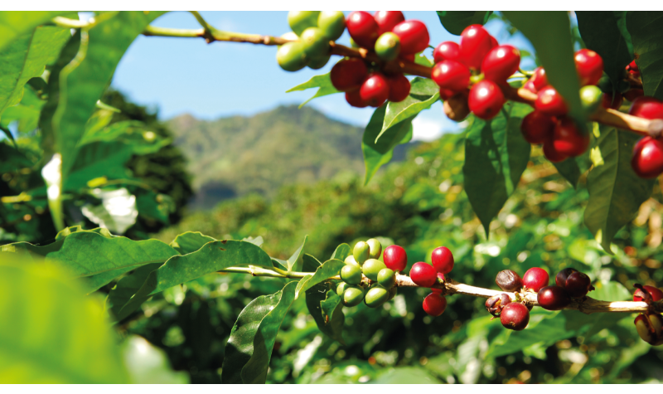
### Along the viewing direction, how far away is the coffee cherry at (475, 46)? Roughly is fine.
0.17 m.

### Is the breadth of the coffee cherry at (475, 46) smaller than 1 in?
Yes.

